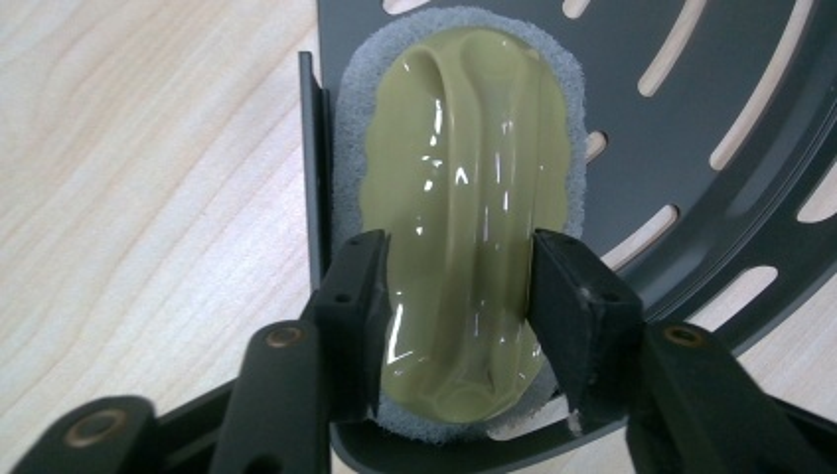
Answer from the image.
the glossy yellow-green handle measured width ... 0.04 metres.
estimated depth of the sponge ... 0.13 metres.
the glossy yellow-green handle distance from lens ... 0.10 metres.
the glossy yellow-green handle size along longest axis ... 0.10 metres.
the sponge at pixel (407, 30) ↔ the glossy yellow-green handle at pixel (468, 143) distance ... 0.06 metres.
